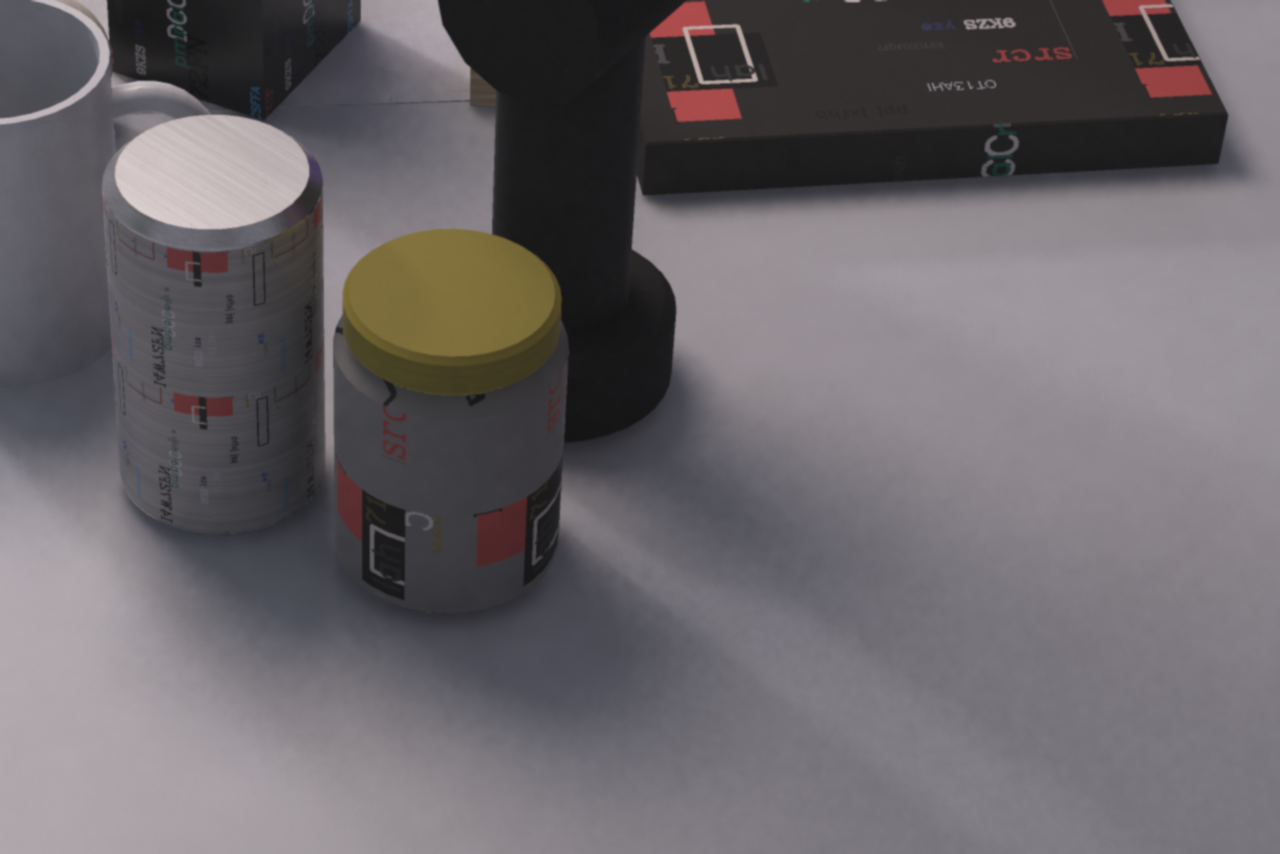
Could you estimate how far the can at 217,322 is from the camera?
About 99.6 centimeters.
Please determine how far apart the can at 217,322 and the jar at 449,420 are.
About 7.9 centimeters.
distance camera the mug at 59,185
About 106.3 centimeters.
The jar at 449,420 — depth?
About 97.7 centimeters.
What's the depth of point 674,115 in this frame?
About 120.4 centimeters.
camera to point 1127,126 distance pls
About 122.1 centimeters.
